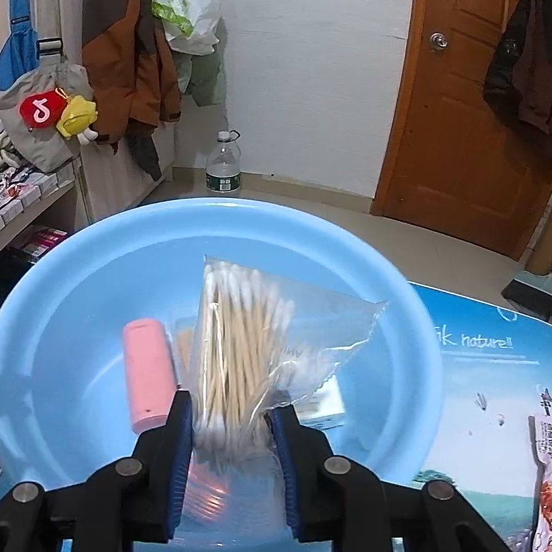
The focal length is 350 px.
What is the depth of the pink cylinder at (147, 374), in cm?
24.5
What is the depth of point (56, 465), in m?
0.136
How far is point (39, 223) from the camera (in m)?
1.027
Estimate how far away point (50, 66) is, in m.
0.638
